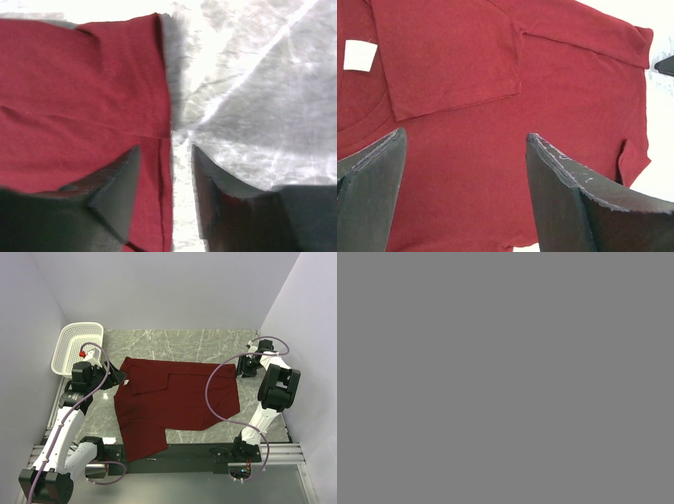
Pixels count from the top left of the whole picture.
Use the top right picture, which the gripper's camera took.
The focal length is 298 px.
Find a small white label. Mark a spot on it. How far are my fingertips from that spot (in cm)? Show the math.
Where the fingertips would meet: pixel (464, 138), depth ≈ 14.9 cm
Small white label: pixel (359, 56), depth ≈ 30.3 cm
Ahead = object depth - fingertip depth = 30.3 - 14.9 = 15.4 cm
Right of the fingertips ≈ -11.4 cm
Down from the fingertips ≈ -6.6 cm
Distance = sqrt(ahead^2 + right^2 + down^2) = sqrt(15.4^2 + (-11.4)^2 + (-6.6)^2) = 20.3 cm
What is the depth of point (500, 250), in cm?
38.6
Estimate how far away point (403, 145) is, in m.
0.147
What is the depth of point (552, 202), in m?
0.098
